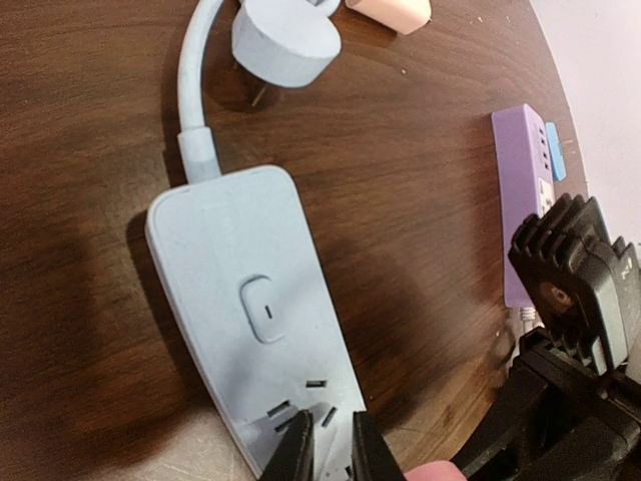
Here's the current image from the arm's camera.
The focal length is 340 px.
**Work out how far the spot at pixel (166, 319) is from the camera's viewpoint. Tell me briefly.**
Looking through the camera, the spot at pixel (166, 319) is about 9.9 centimetres away.

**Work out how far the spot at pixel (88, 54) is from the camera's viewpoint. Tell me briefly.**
Looking through the camera, the spot at pixel (88, 54) is about 8.2 centimetres away.

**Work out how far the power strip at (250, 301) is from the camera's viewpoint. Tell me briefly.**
Looking through the camera, the power strip at (250, 301) is about 8.7 centimetres away.

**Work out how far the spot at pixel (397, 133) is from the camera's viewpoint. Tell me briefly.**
Looking through the camera, the spot at pixel (397, 133) is about 16.7 centimetres away.

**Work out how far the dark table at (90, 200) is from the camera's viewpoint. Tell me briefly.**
Looking through the camera, the dark table at (90, 200) is about 8.6 centimetres away.

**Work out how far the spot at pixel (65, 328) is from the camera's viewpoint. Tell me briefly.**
Looking through the camera, the spot at pixel (65, 328) is about 7.9 centimetres away.

